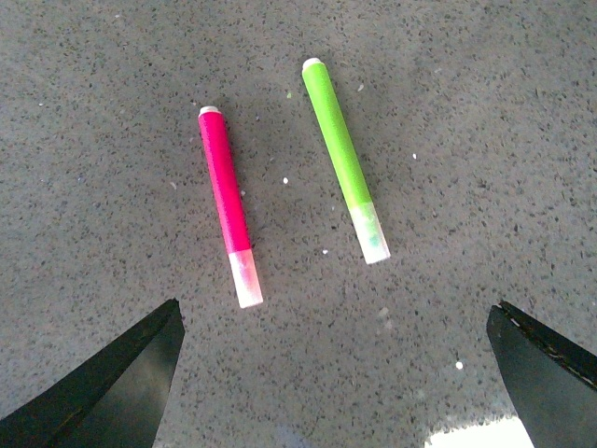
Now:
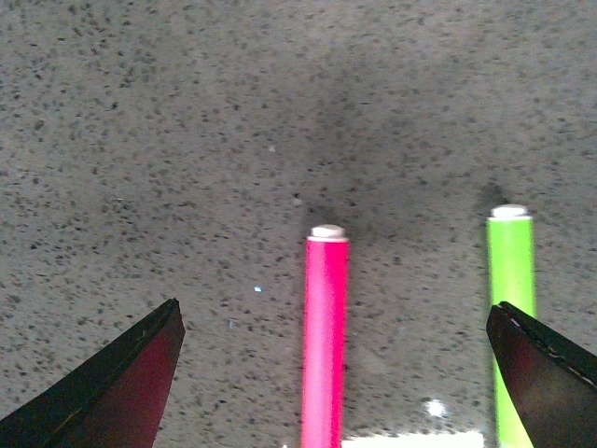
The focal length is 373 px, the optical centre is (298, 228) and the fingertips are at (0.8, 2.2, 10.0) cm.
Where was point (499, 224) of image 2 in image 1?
[306, 71]
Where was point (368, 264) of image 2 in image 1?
[242, 127]
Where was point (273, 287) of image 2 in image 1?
[191, 156]
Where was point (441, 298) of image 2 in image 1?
[290, 133]
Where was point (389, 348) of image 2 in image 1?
[267, 173]
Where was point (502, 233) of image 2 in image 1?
[308, 78]
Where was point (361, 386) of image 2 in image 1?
[256, 201]
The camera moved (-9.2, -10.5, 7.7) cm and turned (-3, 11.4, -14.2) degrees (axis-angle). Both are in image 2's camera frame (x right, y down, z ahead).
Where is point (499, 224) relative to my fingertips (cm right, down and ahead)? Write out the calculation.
In image 1: (306, 71)
Lens distortion: small
With the camera's turn undone = (306, 71) rotated by (3, -11.4, 14.2) degrees = (273, 44)
Parallax in x = 273 − 499 = -226 px
Pixels from centre = 273 − 298 = -25 px
Depth = (focal length × move right − pixels from centre × move ahead) ÷ parallax = (373 × (-9.2) − (-25) × 7.7) ÷ (-226) = (-3431.6 − (-192.5)) ÷ (-226) = -3239.1 ÷ (-226) = 14.3 cm
Right of the camera = (x − centre x) × depth ÷ focal length = (499 − 298) × 14.3 ÷ 373 = 7.7 cm
Down from the camera = (y − centre y) × depth ÷ focal length = (224 − 228) × 14.3 ÷ 373 = -0.2 cm
Offset = (right, down, depth) − fingertips = (7.7, -0.2, 14.3) − (0.8, 2.2, 10.0) = (6.9, -2.4, 4.3) cm
Between the fingers? no
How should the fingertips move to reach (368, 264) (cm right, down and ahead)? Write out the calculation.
In image 1: (242, 127)
Lens distortion: small
With the camera's turn undone = (242, 127) rotated by (3, -11.4, 14.2) degrees = (193, 80)
Parallax in y = 80 − 264 = -184 px
Pixels from centre = 80 − 228 = -148 px
Depth = (focal length × move down − pixels from centre × move ahead) ÷ parallax = (373 × (-10.5) − (-148) × 7.7) ÷ (-184) = (-3916.5 − (-1139.6)) ÷ (-184) = -2776.9 ÷ (-184) = 15.1 cm
Right of the camera = (x − centre x) × depth ÷ focal length = (368 − 298) × 15.1 ÷ 373 = 2.8 cm
Down from the camera = (y − centre y) × depth ÷ focal length = (264 − 228) × 15.1 ÷ 373 = 1.5 cm
Offset = (right, down, depth) − fingertips = (2.8, 1.5, 15.1) − (0.8, 2.2, 10.0) = (2.0, -0.7, 5.1) cm
Between the fingers? no
